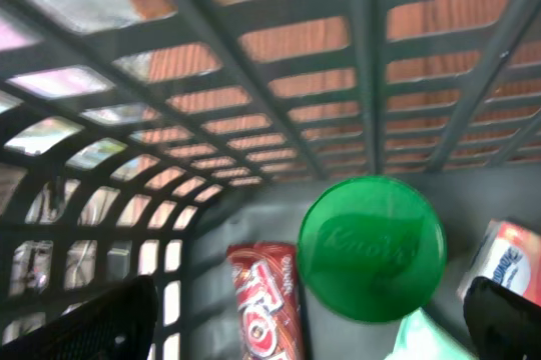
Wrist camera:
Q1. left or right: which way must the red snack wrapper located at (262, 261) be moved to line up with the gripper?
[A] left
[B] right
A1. [B] right

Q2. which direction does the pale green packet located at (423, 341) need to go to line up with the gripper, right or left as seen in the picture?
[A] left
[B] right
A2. [A] left

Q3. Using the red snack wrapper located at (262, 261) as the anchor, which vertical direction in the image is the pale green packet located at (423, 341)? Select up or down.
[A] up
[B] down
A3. [B] down

